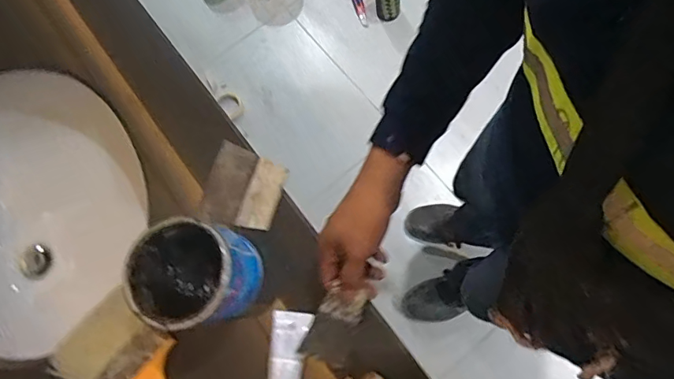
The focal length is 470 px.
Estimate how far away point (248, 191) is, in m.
0.607
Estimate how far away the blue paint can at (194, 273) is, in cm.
51.8
